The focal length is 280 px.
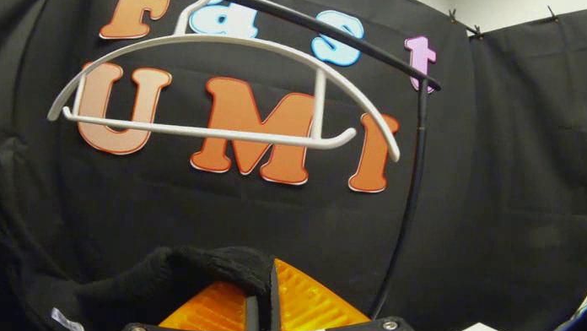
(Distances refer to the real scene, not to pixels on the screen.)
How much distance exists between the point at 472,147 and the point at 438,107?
13.58 inches

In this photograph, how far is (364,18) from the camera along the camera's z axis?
0.94 metres

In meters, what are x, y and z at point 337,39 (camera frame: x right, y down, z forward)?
(0.068, -0.198, 0.340)

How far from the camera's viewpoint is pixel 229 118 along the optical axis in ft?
2.81

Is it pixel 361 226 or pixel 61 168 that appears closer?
pixel 61 168

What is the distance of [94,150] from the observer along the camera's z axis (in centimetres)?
70.1

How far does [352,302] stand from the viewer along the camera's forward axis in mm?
955

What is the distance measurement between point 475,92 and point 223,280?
1.52 meters

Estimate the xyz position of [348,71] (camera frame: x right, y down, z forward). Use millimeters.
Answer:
(219, -395, 953)

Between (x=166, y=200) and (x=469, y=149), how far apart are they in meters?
1.36

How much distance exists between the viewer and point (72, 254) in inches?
26.69

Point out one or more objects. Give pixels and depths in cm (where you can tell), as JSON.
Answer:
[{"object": "black rail", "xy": [304, 18], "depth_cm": 30.1}, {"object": "black garment", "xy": [162, 278]}, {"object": "bare white hanger", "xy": [220, 96]}]

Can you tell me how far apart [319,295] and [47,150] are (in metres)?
0.96

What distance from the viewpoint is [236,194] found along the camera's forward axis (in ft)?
2.83

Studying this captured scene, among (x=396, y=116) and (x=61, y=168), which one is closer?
(x=61, y=168)

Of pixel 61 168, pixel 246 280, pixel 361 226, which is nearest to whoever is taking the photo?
pixel 246 280

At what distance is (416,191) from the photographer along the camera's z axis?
44.8 centimetres

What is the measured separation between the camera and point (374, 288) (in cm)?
98.3
